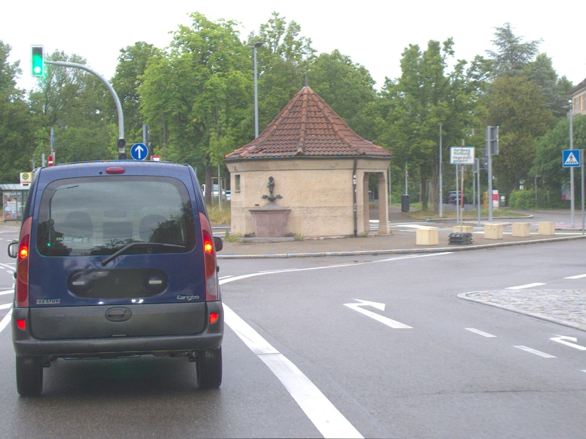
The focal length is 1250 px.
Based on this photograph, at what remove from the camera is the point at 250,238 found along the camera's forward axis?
38.8 meters

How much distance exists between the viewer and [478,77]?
65.8 m

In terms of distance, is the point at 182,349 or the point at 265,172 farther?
the point at 265,172

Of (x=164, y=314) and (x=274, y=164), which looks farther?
(x=274, y=164)

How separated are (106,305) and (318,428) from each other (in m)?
1.84

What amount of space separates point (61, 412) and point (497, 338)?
260 inches

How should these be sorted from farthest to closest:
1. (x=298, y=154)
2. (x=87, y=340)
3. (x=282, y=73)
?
(x=282, y=73) > (x=298, y=154) > (x=87, y=340)

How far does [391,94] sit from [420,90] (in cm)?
278

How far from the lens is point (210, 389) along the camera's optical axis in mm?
9687

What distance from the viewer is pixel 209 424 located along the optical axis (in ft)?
28.4

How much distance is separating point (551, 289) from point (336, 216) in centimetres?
1693

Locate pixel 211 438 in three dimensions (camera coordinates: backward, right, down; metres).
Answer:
(-8.12, -0.53, 1.41)

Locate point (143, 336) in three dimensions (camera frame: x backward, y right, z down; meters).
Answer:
(-9.05, -1.08, 0.84)

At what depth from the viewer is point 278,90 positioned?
67.0 metres

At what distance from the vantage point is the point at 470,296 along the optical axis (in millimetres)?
20493

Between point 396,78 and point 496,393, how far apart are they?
200 ft

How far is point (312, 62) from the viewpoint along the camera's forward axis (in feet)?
240

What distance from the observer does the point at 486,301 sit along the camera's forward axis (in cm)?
1944

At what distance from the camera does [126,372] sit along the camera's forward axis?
9.22m

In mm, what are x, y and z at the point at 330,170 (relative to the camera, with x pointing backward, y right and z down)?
(-38639, 1147, -1503)

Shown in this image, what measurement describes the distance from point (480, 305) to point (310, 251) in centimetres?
1492

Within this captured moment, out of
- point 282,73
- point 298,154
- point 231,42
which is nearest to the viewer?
point 298,154

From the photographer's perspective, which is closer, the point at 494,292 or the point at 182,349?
the point at 182,349
